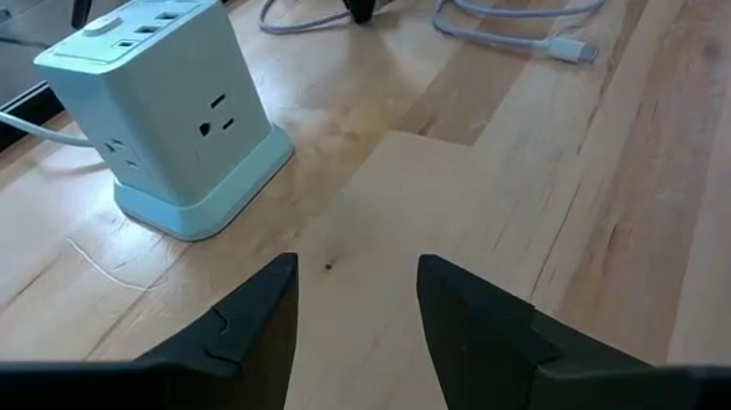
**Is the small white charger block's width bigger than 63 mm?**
Yes

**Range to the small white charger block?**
168 mm

